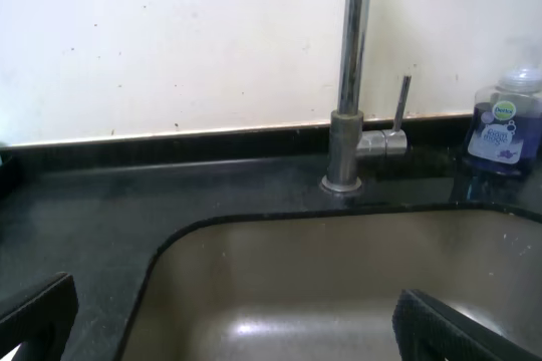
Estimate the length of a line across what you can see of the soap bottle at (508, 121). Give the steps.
Actual size ≈ 18.8 cm
Edges: (492, 172), (535, 41)
Apparent size = √((535 − 492)² + (172 − 41)²) = 138 px
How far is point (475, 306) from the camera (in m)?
0.423
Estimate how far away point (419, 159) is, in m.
0.469
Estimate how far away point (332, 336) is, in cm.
43.7
